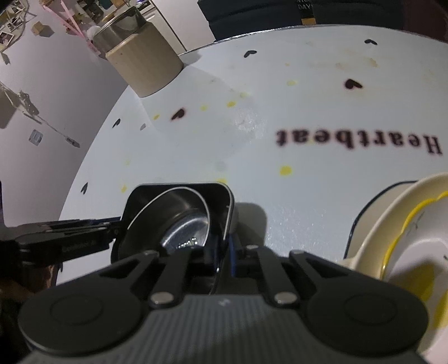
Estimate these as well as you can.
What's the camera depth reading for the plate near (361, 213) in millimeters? 126
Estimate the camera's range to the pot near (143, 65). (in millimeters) 373
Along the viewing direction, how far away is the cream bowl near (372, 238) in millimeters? 102
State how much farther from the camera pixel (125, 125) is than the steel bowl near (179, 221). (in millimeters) 225
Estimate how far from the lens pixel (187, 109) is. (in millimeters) 345
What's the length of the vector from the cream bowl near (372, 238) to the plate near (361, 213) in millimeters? 29
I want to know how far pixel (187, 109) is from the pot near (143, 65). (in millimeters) 178
